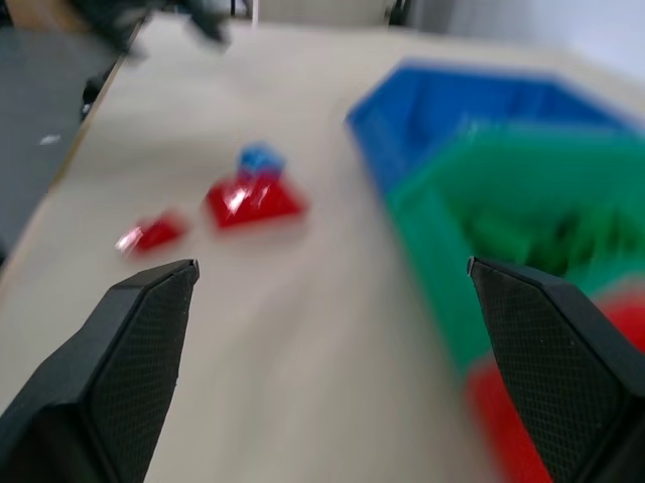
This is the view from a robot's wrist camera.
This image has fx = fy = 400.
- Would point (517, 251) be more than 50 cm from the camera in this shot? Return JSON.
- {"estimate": false}
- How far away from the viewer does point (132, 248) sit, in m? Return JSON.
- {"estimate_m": 0.23}
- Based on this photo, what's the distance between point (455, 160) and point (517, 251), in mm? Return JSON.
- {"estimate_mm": 62}
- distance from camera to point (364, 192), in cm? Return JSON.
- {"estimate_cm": 32}
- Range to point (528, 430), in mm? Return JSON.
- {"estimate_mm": 76}
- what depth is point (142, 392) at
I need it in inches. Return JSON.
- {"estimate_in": 3}
